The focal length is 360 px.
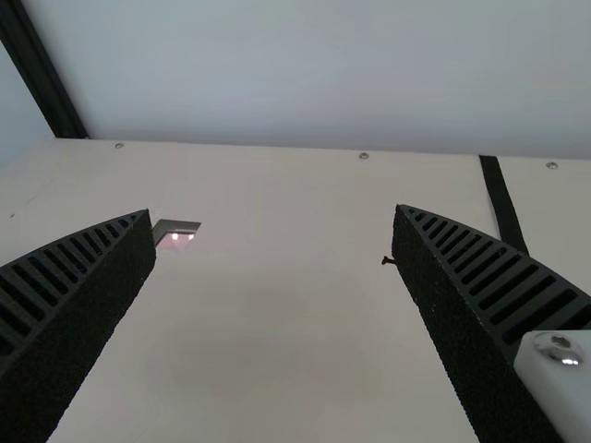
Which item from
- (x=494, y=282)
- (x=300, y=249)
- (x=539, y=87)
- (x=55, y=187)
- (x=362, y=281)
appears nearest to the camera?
(x=494, y=282)

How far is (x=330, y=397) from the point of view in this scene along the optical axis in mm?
289

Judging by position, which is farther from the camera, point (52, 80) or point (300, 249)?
point (52, 80)

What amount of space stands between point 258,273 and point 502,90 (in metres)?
0.429

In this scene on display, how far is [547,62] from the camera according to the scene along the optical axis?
476 mm

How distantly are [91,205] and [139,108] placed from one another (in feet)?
0.790

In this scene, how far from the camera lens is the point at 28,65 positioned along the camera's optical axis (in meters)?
0.639

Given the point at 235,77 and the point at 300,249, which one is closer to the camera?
the point at 300,249

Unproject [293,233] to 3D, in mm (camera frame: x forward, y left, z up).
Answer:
(440, 4, -15)

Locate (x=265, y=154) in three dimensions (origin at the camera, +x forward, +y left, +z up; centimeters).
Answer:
(59.1, 5.0, 10.8)

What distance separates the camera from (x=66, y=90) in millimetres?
692

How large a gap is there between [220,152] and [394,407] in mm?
466

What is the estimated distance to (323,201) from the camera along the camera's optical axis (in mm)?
482

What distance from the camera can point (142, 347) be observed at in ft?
1.115

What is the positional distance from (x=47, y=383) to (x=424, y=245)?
9.3 centimetres

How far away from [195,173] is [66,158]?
273 millimetres

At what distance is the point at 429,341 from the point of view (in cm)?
31.7

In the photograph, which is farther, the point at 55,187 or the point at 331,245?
the point at 55,187

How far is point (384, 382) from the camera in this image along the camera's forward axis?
0.293m

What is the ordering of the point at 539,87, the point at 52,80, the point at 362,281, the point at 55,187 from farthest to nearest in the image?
the point at 52,80, the point at 55,187, the point at 539,87, the point at 362,281

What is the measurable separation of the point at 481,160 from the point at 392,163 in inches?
4.91

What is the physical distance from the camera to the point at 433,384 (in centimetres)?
28.8

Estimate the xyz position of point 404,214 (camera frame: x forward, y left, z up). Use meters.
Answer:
(0.113, -0.034, 0.002)
